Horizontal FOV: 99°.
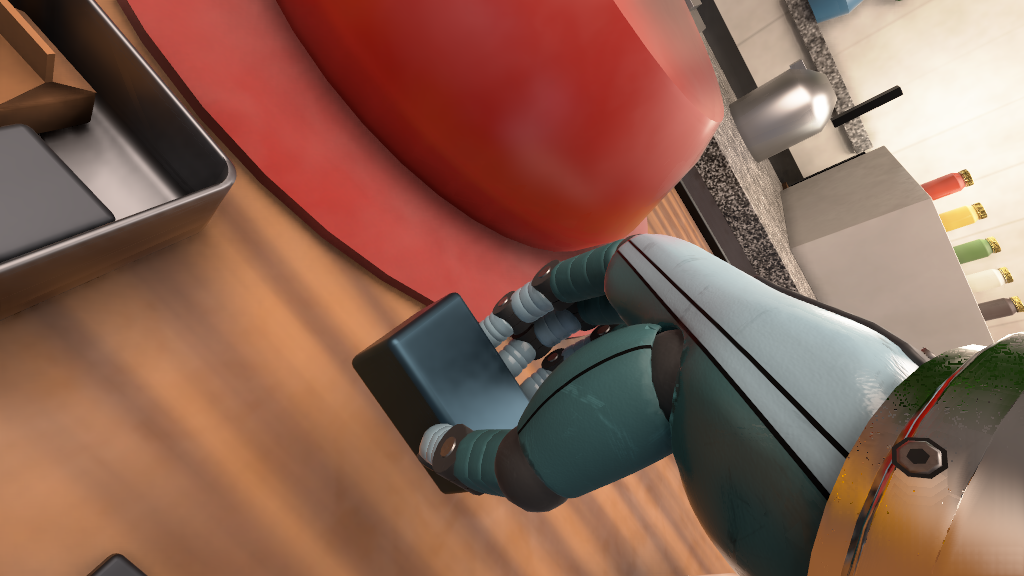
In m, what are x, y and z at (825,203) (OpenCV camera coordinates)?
(1.169, -0.315, 1.630)

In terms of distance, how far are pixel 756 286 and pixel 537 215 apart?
232mm

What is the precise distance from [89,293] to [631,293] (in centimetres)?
19.4

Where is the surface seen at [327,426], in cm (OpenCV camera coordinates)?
(-8.7, 6.5, 20.7)

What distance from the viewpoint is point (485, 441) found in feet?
0.349

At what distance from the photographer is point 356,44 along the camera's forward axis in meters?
0.237

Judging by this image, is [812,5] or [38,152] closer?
[38,152]

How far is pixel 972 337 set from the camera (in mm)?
1434

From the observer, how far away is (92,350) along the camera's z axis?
6.19 inches

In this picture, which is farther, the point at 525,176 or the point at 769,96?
the point at 769,96

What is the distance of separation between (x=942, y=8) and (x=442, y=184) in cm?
231.2

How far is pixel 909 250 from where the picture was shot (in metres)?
1.380

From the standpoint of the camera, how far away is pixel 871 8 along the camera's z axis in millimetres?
1687

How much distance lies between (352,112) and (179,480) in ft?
0.693

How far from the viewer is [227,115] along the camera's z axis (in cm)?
21.4

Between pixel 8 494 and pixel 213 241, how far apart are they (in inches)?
4.26

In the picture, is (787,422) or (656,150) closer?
(787,422)

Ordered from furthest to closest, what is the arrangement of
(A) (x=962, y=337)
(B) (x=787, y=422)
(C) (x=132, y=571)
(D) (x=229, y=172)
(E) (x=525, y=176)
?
1. (A) (x=962, y=337)
2. (E) (x=525, y=176)
3. (D) (x=229, y=172)
4. (C) (x=132, y=571)
5. (B) (x=787, y=422)

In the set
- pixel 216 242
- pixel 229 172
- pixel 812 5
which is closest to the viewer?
pixel 229 172

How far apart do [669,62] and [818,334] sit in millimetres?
278

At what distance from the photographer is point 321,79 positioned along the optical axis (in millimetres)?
261

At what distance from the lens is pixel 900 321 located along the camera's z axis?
58.96 inches

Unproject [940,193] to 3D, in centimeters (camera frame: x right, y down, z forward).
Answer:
(141.9, -31.3, 144.7)
